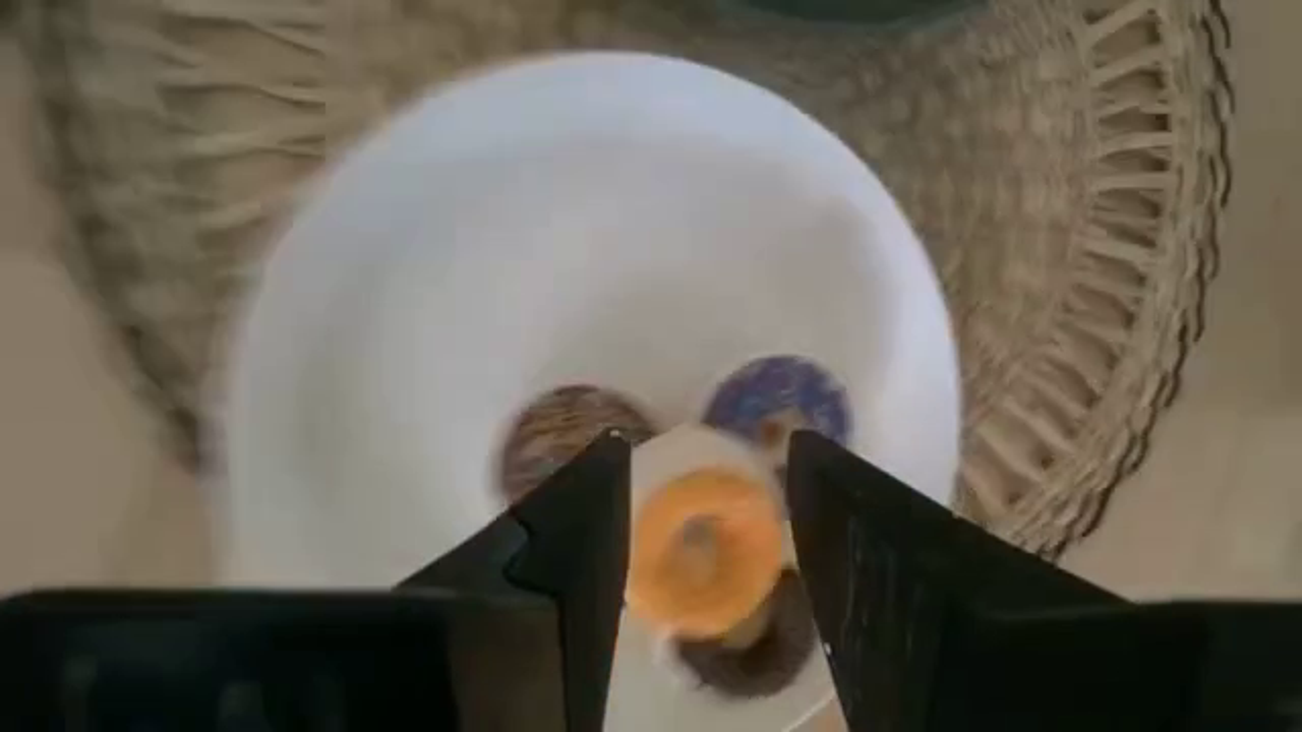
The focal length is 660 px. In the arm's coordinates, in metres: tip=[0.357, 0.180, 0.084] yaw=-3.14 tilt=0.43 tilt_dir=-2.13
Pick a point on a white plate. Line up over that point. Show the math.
White plate: pixel (509, 245)
Where the gripper would land: (644, 439)
Gap right in the image ~ -0.032 m
Gap up in the image ~ 0.051 m
Image right, in the arm's axes = (cos(yaw), sin(yaw)) = (cos(-3.14), sin(-3.14)) = (-1.000, -0.002)
Image up, in the arm's axes = (-sin(yaw), cos(yaw)) = (0.002, -1.000)
Move = gap right * image right + gap up * image up = -0.032 * (-1.000, -0.002) + 0.051 * (0.002, -1.000) = (0.032, -0.051) m
New position = tip + move = (0.357, 0.180) + (0.032, -0.051) = (0.389, 0.129) m
Length of the move = sqrt(0.032**2 + (-0.051)**2) = 0.060 m
Lined up already (within 0.02 m)? 0.060 >= 0.02, so no
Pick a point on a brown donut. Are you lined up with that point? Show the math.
Brown donut: pixel (554, 432)
Where the gripper would land: (644, 439)
Gap right in the image ~ -0.019 m
Gap up in the image ~ 0.000 m
Image right, in the arm's axes = (cos(yaw), sin(yaw)) = (cos(-3.14), sin(-3.14)) = (-1.000, -0.002)
Image up, in the arm's axes = (-sin(yaw), cos(yaw)) = (0.002, -1.000)
Move = gap right * image right + gap up * image up = -0.019 * (-1.000, -0.002) + 0.000 * (0.002, -1.000) = (0.019, 0.000) m
New position = tip + move = (0.357, 0.180) + (0.019, 0.000) = (0.376, 0.180) m
Length of the move = sqrt(0.019**2 + 0.000**2) = 0.019 m
Lined up (within 0.02 m)? 0.019 < 0.02, so yes
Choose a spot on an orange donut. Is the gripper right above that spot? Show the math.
Orange donut: pixel (702, 550)
Where the gripper would land: (644, 439)
Gap right in the image ~ 0.012 m
Gap up in the image ~ -0.025 m
Image right, in the arm's axes = (cos(yaw), sin(yaw)) = (cos(-3.14), sin(-3.14)) = (-1.000, -0.002)
Image up, in the arm's axes = (-sin(yaw), cos(yaw)) = (0.002, -1.000)
Move = gap right * image right + gap up * image up = 0.012 * (-1.000, -0.002) + (-0.025) * (0.002, -1.000) = (-0.012, 0.025) m
New position = tip + move = (0.357, 0.180) + (-0.012, 0.025) = (0.345, 0.205) m
Length of the move = sqrt((-0.012)**2 + 0.025**2) = 0.028 m
Lined up (within 0.02 m)? 0.028 >= 0.02, so no
